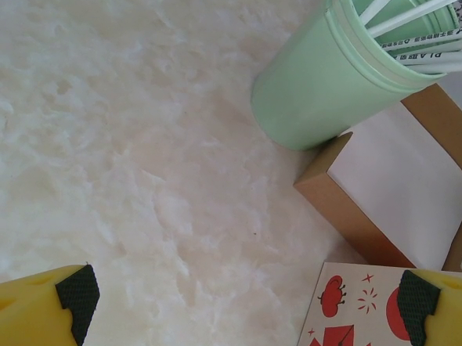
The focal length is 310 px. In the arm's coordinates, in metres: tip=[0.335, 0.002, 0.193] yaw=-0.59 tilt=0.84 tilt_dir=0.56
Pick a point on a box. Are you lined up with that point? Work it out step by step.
Box: at (432, 107)
Where the gripper would land if it went straight down: (155, 269)
Gap right in the picture ≈ 0.314 m
Gap up in the picture ≈ 0.196 m
Picture right, in the arm's axes = (cos(yaw), sin(yaw)) = (cos(-0.59), sin(-0.59)) = (0.831, -0.556)
Picture up, in the arm's axes = (-sin(yaw), cos(yaw)) = (0.556, 0.831)
Move = gap right × picture right + gap up × picture up = 0.314 × (0.831, -0.556) + 0.196 × (0.556, 0.831) = (0.370, -0.012) m
Target = tip + move = (0.335, 0.002) + (0.370, -0.012) = (0.705, -0.010) m
Distance to move = √(0.370² + (-0.012)²) = 0.370 m
Lined up (within 0.02 m)? 0.370 ≥ 0.02, so no
